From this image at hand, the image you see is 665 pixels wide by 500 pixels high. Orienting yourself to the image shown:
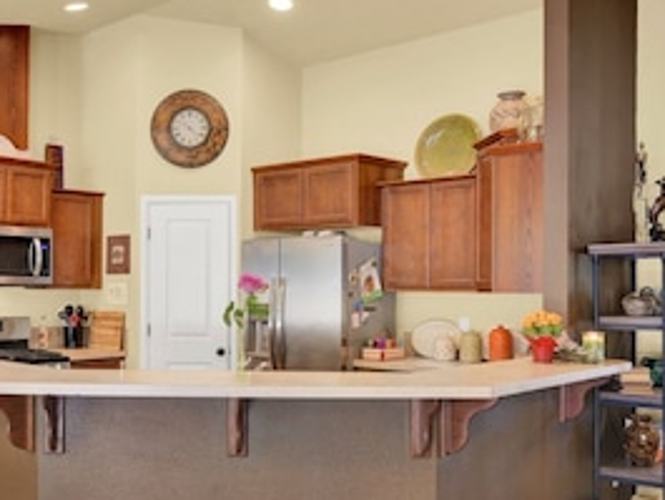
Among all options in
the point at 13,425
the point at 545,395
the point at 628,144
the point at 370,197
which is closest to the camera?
the point at 13,425

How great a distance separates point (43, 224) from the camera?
19.1 feet

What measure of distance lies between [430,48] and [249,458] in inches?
165

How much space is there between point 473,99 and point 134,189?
7.98 feet

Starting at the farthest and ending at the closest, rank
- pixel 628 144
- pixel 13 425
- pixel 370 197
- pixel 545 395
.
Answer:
pixel 370 197
pixel 628 144
pixel 545 395
pixel 13 425

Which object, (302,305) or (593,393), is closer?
(593,393)

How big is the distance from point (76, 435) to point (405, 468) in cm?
120

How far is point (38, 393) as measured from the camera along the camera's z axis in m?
2.84

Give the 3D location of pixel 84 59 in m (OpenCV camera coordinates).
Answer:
(-1.85, -1.42, 6.43)

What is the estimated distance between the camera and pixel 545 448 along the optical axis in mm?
4117

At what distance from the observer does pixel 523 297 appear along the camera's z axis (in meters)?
6.02

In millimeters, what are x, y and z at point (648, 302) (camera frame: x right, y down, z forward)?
(1561, 277, 4744)

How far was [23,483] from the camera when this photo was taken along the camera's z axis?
3110 mm

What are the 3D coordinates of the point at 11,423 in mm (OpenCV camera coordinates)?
(-1168, 630, 3044)

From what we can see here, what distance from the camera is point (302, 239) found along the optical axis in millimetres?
6071

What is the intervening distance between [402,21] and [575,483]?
3318 mm

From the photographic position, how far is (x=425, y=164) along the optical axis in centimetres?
655

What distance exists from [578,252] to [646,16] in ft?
5.47

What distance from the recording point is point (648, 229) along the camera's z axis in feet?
17.2

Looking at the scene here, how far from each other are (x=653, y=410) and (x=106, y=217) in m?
3.75

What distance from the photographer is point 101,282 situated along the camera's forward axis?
6.32m

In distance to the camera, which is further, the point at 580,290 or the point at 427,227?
the point at 427,227

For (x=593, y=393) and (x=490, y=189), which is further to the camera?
(x=490, y=189)
